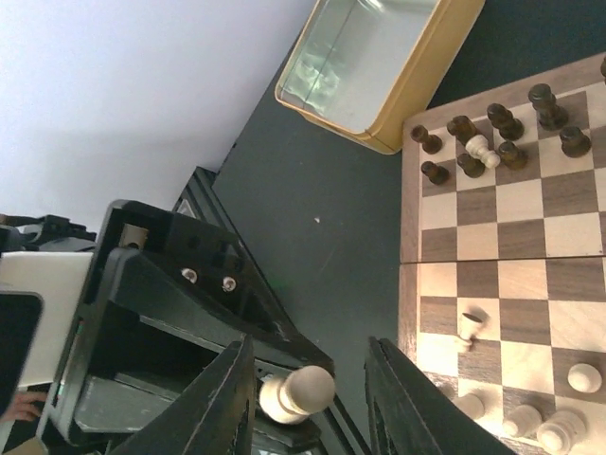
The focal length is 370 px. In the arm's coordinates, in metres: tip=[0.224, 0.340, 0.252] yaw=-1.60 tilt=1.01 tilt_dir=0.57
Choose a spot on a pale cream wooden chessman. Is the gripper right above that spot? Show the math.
Pale cream wooden chessman: at (289, 398)
Going straight down, the gripper lands at: (319, 357)
Offset right in the image ~ -0.007 m
Offset up in the image ~ -0.010 m
Image right, in the arm's axes = (cos(yaw), sin(yaw)) = (cos(-1.60), sin(-1.60)) = (-0.029, -1.000)
Image up, in the arm's axes = (-sin(yaw), cos(yaw)) = (1.000, -0.029)
Move = offset right * image right + offset up * image up = -0.007 * (-0.029, -1.000) + (-0.010) * (1.000, -0.029) = (-0.010, 0.007) m
Target = tip + move = (0.224, 0.340) + (-0.010, 0.007) = (0.214, 0.347) m
Length of the move = sqrt((-0.010)**2 + 0.007**2) = 0.012 m
Lined up (within 0.02 m)? 0.012 < 0.02, so yes
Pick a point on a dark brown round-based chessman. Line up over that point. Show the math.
Dark brown round-based chessman: at (430, 141)
Going straight down, the gripper lands at: (319, 357)
Offset right in the image ~ -0.043 m (as if seen from straight overhead; perspective puts the point's pixel right of the landing spot)
Offset up in the image ~ 0.174 m
Image right, in the arm's axes = (cos(yaw), sin(yaw)) = (cos(-1.60), sin(-1.60)) = (-0.029, -1.000)
Image up, in the arm's axes = (-sin(yaw), cos(yaw)) = (1.000, -0.029)
Move = offset right * image right + offset up * image up = -0.043 * (-0.029, -1.000) + 0.174 * (1.000, -0.029) = (0.175, 0.038) m
Target = tip + move = (0.224, 0.340) + (0.175, 0.038) = (0.399, 0.378) m
Length of the move = sqrt(0.175**2 + 0.038**2) = 0.179 m
Lined up before moving (within 0.02 m)? 0.179 >= 0.02, so no
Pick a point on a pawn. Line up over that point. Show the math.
Pawn: at (575, 142)
Going straight down, the gripper lands at: (319, 357)
Offset right in the image ~ 0.054 m
Offset up in the image ~ 0.129 m
Image right, in the arm's axes = (cos(yaw), sin(yaw)) = (cos(-1.60), sin(-1.60)) = (-0.029, -1.000)
Image up, in the arm's axes = (-sin(yaw), cos(yaw)) = (1.000, -0.029)
Move = offset right * image right + offset up * image up = 0.054 * (-0.029, -1.000) + 0.129 * (1.000, -0.029) = (0.127, -0.058) m
Target = tip + move = (0.224, 0.340) + (0.127, -0.058) = (0.351, 0.282) m
Length of the move = sqrt(0.127**2 + (-0.058)**2) = 0.140 m
Lined up before moving (within 0.02 m)? 0.140 >= 0.02, so no
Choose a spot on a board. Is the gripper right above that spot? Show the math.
Board: at (504, 245)
Going straight down, the gripper lands at: (319, 357)
Offset right in the image ~ -0.003 m
Offset up in the image ~ 0.076 m
Image right, in the arm's axes = (cos(yaw), sin(yaw)) = (cos(-1.60), sin(-1.60)) = (-0.029, -1.000)
Image up, in the arm's axes = (-sin(yaw), cos(yaw)) = (1.000, -0.029)
Move = offset right * image right + offset up * image up = -0.003 * (-0.029, -1.000) + 0.076 * (1.000, -0.029) = (0.076, 0.001) m
Target = tip + move = (0.224, 0.340) + (0.076, 0.001) = (0.300, 0.341) m
Length of the move = sqrt(0.076**2 + 0.001**2) = 0.076 m
Lined up (within 0.02 m)? 0.076 >= 0.02, so no
